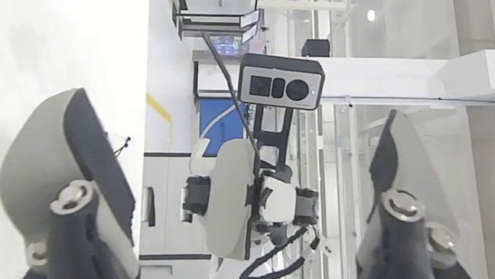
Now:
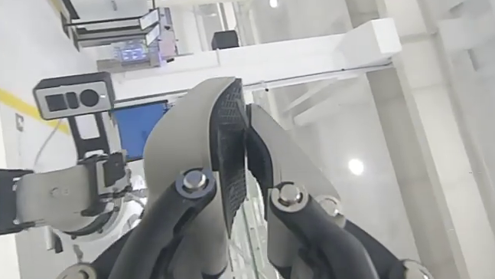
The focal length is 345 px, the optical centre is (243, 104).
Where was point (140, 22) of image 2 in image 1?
[240, 20]
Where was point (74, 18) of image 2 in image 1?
[183, 9]
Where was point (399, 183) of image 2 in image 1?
[490, 236]
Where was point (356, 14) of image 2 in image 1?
[467, 41]
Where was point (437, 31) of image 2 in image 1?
out of view
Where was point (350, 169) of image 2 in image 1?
hidden
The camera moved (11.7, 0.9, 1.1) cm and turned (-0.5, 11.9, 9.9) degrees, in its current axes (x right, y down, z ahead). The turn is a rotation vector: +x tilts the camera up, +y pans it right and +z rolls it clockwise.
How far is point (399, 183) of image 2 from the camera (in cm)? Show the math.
Same point in image 1: (490, 236)
Lens distortion: small
Without the rotation = (490, 236) rotated by (0.5, -11.9, -9.9) degrees = (410, 184)
Parallax in x = 410 - 399 = 11 px
Pixels from centre = 410 - 243 = 167 px
Depth = (focal length · move right - pixels from centre · move ahead) / parallax = (345 · 11.7 - 167 · 1.1) / 11 = (4036.5 - 183.7) / 11 = 3852.8 / 11 = 350.3 cm
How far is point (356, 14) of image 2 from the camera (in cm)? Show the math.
Same point in image 1: (467, 41)
Lens distortion: small
Without the rotation = (467, 41) rotated by (0.5, -11.9, -9.9) degrees = (364, 16)
Parallax in x = 364 - 356 = 8 px, too small to triangulate
Estimated depth ≈ 363.2 cm
